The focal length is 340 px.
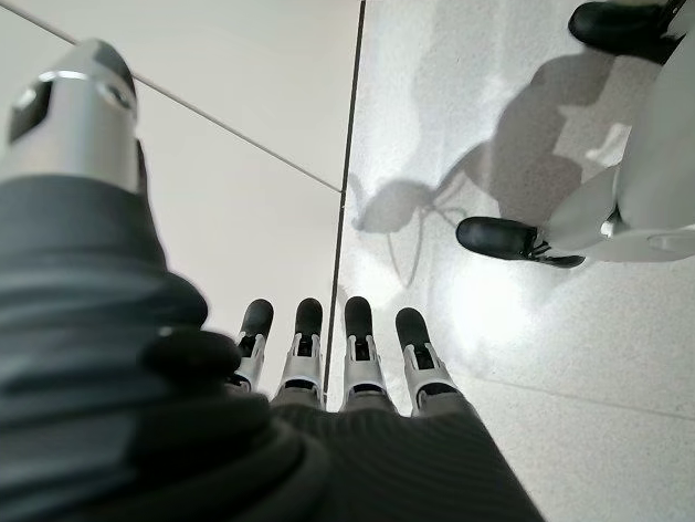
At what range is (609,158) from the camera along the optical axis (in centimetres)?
58.0

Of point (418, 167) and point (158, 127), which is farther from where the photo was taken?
point (418, 167)

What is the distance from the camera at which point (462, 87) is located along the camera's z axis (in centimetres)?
61.8

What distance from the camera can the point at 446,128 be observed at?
2.052ft

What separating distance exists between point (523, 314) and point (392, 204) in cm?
28.5

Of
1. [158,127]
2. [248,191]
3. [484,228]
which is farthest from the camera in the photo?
[484,228]

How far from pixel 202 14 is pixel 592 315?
0.66m

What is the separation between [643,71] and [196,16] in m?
0.66

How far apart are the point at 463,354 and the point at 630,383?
23.9 cm

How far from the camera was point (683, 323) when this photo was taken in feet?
1.89

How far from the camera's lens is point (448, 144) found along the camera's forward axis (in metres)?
0.63

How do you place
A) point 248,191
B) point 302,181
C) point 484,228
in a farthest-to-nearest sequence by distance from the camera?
1. point 484,228
2. point 302,181
3. point 248,191

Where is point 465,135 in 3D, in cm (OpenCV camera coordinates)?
(20.6, -22.1, 62.0)

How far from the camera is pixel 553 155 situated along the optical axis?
1.953 ft

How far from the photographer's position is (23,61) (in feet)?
0.49

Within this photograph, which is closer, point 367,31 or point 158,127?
point 158,127

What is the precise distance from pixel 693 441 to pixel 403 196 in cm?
56.6

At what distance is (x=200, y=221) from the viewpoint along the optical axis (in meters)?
0.27

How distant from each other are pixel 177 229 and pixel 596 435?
68.9cm

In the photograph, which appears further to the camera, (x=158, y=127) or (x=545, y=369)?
(x=545, y=369)

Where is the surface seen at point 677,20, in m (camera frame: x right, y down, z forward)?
(0.457, -0.336, 0.504)

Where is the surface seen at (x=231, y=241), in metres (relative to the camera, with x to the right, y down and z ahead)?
(-0.108, -0.018, 0.317)

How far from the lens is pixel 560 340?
24.01 inches
